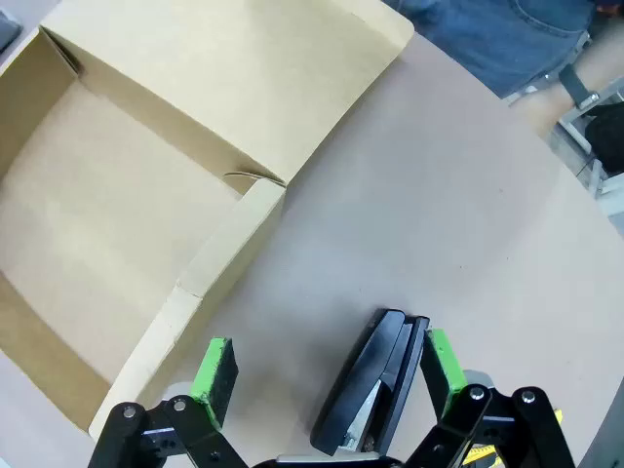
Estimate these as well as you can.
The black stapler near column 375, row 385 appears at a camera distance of 22.6 centimetres.
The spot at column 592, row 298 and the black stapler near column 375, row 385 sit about 26.8 centimetres from each other.
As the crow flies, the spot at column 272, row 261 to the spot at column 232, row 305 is 4.4 centimetres.
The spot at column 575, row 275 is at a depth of 29.0 centimetres.
